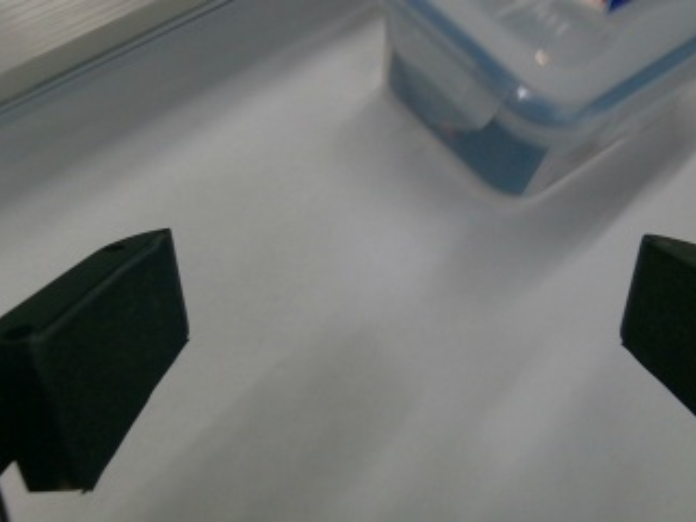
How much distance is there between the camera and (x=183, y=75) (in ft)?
0.638

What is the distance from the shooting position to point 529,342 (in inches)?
5.72

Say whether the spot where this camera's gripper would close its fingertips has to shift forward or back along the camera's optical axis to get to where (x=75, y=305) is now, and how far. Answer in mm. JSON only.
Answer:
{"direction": "back", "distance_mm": 44}

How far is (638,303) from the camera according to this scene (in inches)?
3.40

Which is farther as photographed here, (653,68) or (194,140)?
(194,140)

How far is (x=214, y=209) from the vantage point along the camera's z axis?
16.6 centimetres

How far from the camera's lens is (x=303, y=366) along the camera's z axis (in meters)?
0.141

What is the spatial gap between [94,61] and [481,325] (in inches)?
7.07

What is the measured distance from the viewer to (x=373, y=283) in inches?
6.05

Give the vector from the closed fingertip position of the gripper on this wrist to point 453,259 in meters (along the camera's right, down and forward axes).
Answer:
(0.020, -0.002, 0.047)

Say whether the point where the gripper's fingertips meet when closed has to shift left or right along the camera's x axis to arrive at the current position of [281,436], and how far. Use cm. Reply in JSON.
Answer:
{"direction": "left", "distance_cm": 3.4}

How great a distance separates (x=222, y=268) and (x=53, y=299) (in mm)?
85

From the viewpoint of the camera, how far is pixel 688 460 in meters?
0.130

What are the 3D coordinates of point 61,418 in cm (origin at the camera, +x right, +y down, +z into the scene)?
(-3.8, 2.1, 6.4)

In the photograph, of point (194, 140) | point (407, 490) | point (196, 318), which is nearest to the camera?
point (407, 490)

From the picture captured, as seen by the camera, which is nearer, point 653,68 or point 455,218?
point 653,68

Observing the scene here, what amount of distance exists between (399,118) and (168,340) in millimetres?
132

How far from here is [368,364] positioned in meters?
0.141

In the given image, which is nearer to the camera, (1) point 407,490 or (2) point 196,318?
(1) point 407,490

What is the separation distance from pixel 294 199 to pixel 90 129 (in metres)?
0.083

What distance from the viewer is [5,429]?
2.48 inches

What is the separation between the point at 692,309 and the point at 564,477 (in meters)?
0.075

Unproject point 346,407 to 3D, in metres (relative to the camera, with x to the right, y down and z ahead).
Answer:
(0.000, 0.042, 0.136)

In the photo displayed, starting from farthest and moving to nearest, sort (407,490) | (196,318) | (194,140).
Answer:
(194,140) → (196,318) → (407,490)

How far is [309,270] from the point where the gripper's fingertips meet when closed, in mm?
53

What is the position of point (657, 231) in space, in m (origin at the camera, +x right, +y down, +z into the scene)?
(0.113, -0.011, 0.165)

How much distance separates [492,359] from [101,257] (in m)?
0.110
